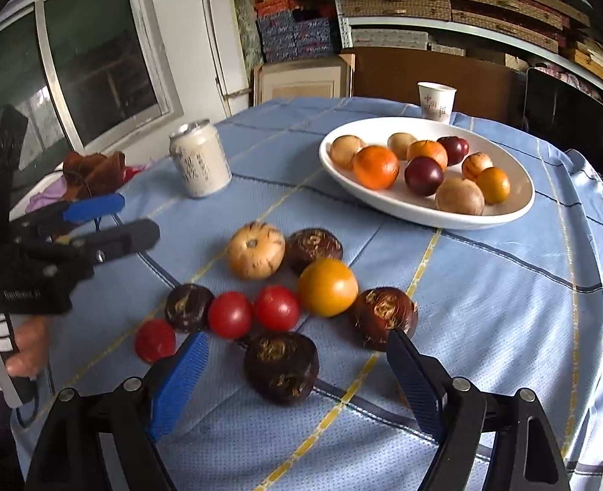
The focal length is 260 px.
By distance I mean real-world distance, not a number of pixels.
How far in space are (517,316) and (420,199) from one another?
0.467 feet

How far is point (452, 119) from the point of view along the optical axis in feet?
1.422

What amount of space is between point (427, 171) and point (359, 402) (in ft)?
0.664

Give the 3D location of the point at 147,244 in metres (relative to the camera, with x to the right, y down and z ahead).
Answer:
(-0.087, -0.002, 0.129)

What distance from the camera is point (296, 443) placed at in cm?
10.9

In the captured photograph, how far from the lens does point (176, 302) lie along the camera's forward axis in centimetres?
17.0

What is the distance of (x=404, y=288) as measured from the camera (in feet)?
0.574

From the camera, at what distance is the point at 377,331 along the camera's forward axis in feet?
0.444

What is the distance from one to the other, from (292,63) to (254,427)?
163.4cm

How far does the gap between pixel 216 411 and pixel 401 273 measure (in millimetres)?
159

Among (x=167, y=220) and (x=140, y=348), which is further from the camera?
(x=167, y=220)

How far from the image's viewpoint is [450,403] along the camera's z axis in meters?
0.062

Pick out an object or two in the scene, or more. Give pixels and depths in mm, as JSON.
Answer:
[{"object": "white plate", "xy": [423, 217], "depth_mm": 185}, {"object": "paper cup", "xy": [436, 101], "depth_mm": 361}, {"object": "pale drink can", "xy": [200, 164], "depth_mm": 279}, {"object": "pale yellow fruit", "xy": [256, 251], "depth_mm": 183}]

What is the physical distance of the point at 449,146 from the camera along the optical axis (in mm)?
261

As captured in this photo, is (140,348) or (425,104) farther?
(425,104)

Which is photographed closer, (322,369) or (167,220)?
(322,369)

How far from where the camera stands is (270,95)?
4.564 feet

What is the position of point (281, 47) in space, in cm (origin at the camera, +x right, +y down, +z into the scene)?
(-12.4, -126.7, 130.0)
